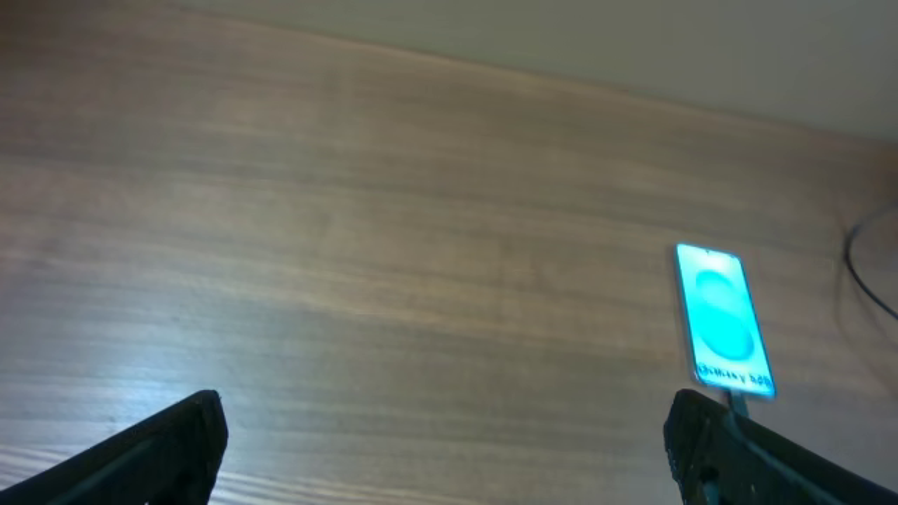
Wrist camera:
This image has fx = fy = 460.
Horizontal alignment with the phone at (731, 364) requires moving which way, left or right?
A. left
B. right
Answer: B
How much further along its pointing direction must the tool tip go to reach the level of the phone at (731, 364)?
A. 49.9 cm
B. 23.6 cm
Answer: B
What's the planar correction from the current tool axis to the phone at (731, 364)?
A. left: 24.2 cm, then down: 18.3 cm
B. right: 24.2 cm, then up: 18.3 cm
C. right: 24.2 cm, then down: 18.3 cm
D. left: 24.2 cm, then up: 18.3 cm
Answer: C
